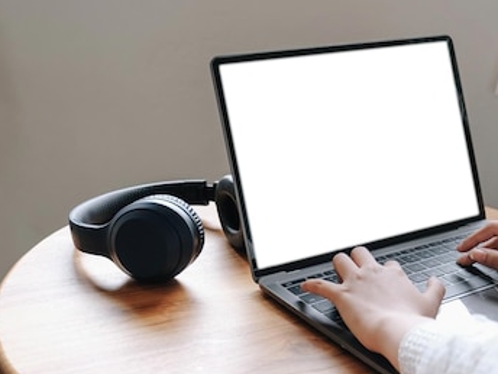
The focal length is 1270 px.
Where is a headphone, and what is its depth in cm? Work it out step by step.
Location: (154, 225)
Opposite edges: (71, 238), (239, 213)
Size in the image = √((239 − 71)² + (238 − 213)²) = 170 px
Actual size ≈ 16.4 cm
Distance from the camera = focal length × actual size ÷ size in the image = 1270 × 16.4 ÷ 170 = 122.5 cm
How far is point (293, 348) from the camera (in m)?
1.14
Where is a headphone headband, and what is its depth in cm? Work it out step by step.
Location: (115, 200)
Opposite edges: (71, 229), (204, 180)
Size in the image = √((204 − 71)² + (229 − 180)²) = 142 px
Actual size ≈ 14.7 cm
Distance from the camera = focal length × actual size ÷ size in the image = 1270 × 14.7 ÷ 142 = 131.5 cm
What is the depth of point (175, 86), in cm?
188.8
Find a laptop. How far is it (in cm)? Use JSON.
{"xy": [356, 173], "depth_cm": 131.8}
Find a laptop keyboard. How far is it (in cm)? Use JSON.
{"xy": [416, 273], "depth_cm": 127.0}
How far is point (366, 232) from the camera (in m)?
1.31
